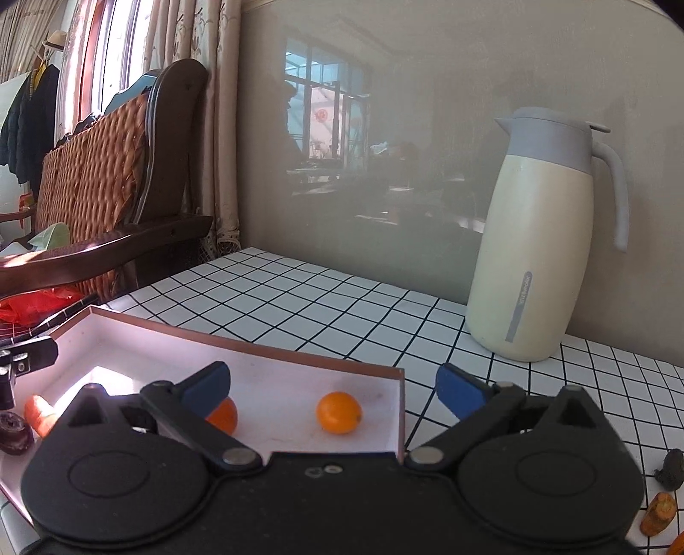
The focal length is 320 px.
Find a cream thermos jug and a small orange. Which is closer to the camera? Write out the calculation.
Cream thermos jug: pixel (543, 239), depth ≈ 26.3 cm
Small orange: pixel (340, 413), depth ≈ 21.8 cm
Comparison: 21.8 < 26.3
Closer: small orange
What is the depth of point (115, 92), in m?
1.01
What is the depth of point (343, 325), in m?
0.38
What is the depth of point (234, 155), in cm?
59.3
